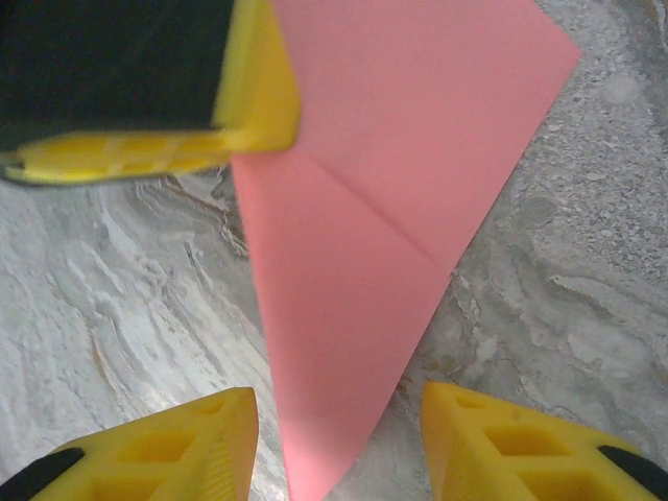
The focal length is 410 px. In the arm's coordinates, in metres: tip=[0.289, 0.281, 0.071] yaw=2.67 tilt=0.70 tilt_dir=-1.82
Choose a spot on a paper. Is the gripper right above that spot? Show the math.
Paper: at (428, 94)
Spot straight below the gripper: (366, 386)
Error right in the picture ~ 0.029 m
Error up in the picture ~ 0.107 m
Picture right, in the arm's axes = (cos(yaw), sin(yaw)) = (cos(2.67), sin(2.67)) = (-0.891, 0.454)
Picture up, in the arm's axes = (-sin(yaw), cos(yaw)) = (-0.454, -0.891)
Move = error right * picture right + error up * picture up = 0.029 * (-0.891, 0.454) + 0.107 * (-0.454, -0.891) = (-0.074, -0.082) m
Target = tip + move = (0.289, 0.281) + (-0.074, -0.082) = (0.215, 0.199) m
Distance to move = sqrt((-0.074)**2 + (-0.082)**2) = 0.110 m
Lined up (within 0.02 m)? 0.110 >= 0.02, so no
